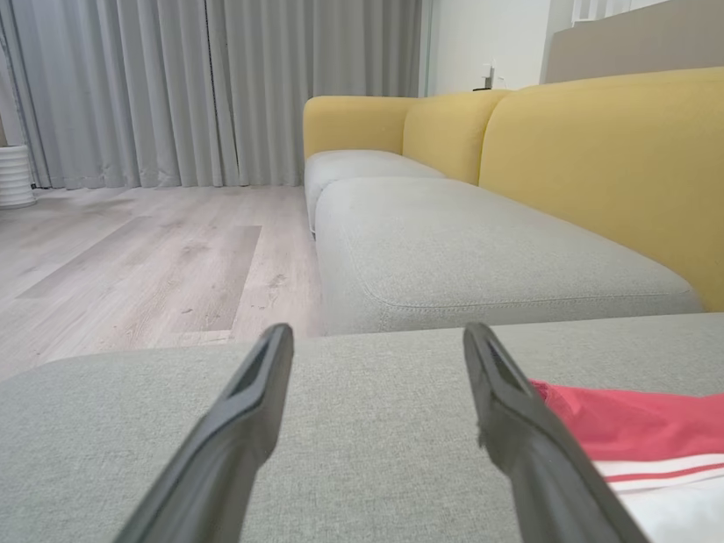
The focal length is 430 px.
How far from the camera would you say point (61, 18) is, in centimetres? Approximately 301.8 centimetres.
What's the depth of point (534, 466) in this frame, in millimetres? Approximately 70 millimetres.
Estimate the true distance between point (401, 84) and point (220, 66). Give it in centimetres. Approximately 137.1 centimetres.
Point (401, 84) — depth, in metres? Approximately 3.512 metres.
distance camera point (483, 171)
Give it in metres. Approximately 1.599 metres.
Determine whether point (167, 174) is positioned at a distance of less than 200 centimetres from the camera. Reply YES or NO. NO.
